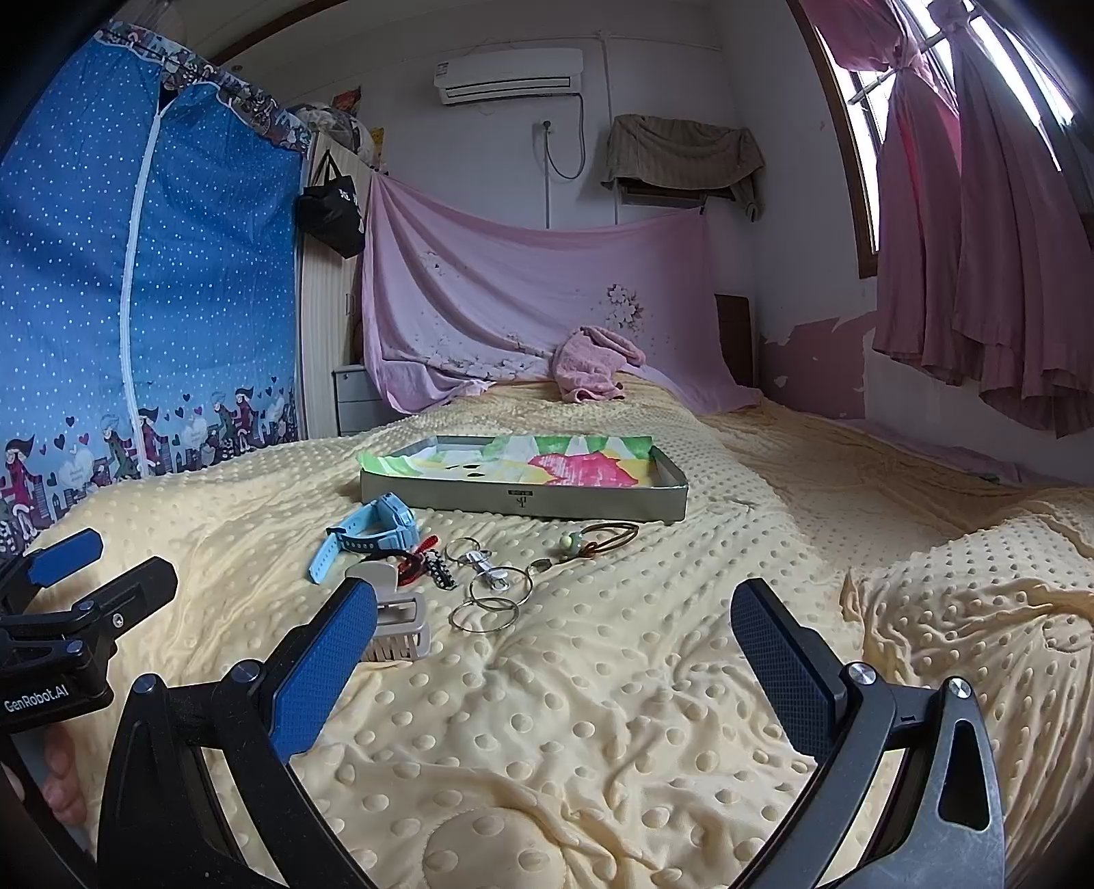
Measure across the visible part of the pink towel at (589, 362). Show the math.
Actual size ≈ 35.3 cm
Edges: (552, 366), (644, 358)
Apparent size = sqrt((644 - 552)^2 + (366 - 358)^2) = 92 px
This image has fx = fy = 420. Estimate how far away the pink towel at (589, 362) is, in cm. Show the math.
Depth = focal length * actual size / apparent size = 420 * 35.3 / 92 = 161.2 cm
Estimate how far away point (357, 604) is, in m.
0.097
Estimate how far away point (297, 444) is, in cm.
61.7
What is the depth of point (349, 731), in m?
0.155
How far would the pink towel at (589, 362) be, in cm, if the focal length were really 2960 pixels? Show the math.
Depth = focal length * actual size / apparent size = 2960 * 35.3 / 92 = 1135.7 cm
